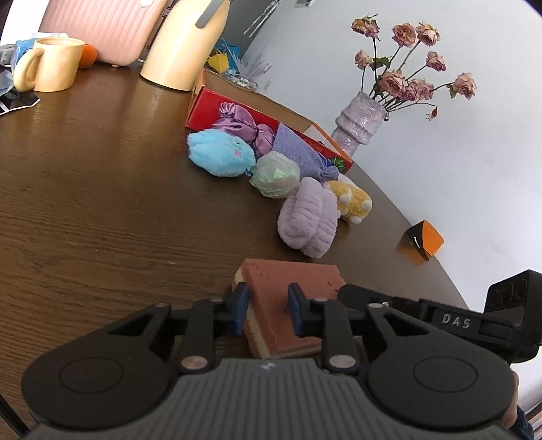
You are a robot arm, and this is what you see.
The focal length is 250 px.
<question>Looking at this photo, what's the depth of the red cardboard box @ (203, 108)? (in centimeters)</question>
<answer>33.6</answer>
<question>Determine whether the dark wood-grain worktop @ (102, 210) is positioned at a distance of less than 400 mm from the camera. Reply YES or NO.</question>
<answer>YES</answer>
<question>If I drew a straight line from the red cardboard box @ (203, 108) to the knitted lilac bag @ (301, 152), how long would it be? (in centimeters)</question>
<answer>16.1</answer>
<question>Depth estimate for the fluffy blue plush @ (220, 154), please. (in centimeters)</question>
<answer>27.5</answer>
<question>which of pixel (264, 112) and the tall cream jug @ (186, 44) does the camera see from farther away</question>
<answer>pixel (264, 112)</answer>
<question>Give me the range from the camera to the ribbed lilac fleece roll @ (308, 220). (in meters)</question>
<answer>0.248</answer>
